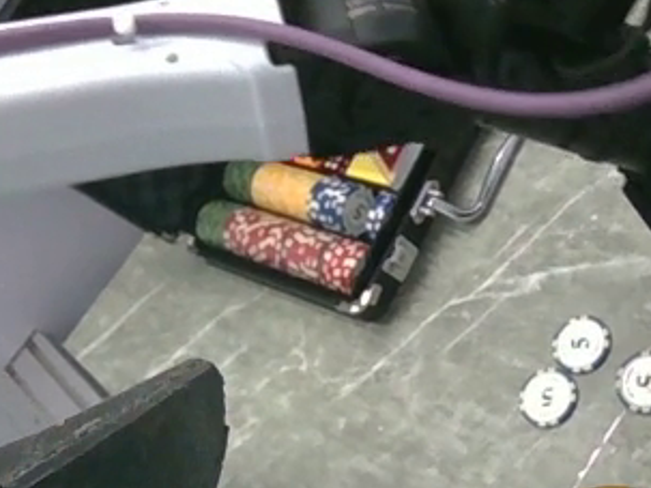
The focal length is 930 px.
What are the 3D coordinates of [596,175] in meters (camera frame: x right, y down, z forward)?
(0.193, -0.050, 0.648)

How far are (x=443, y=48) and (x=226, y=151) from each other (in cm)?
9.6

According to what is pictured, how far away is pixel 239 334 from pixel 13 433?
0.903 ft

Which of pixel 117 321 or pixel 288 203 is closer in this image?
pixel 288 203

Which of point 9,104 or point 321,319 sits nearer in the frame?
point 9,104

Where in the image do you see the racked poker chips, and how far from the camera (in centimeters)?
[295, 248], 72.7 centimeters

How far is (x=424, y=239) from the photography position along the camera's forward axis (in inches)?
27.79

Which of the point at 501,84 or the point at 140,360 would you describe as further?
the point at 140,360

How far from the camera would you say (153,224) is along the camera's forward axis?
0.814 metres

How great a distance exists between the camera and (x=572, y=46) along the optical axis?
1.272 feet

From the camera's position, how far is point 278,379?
73.9 centimetres

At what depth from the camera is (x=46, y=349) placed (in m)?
0.919

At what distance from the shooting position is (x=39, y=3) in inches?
28.17

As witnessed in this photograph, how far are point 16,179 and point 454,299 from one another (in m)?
0.358

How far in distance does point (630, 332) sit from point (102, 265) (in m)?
0.546

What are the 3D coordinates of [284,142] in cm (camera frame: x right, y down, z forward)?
(-1.4, -4.0, 38.6)

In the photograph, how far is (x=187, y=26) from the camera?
1.230 ft

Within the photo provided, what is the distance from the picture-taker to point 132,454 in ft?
0.398
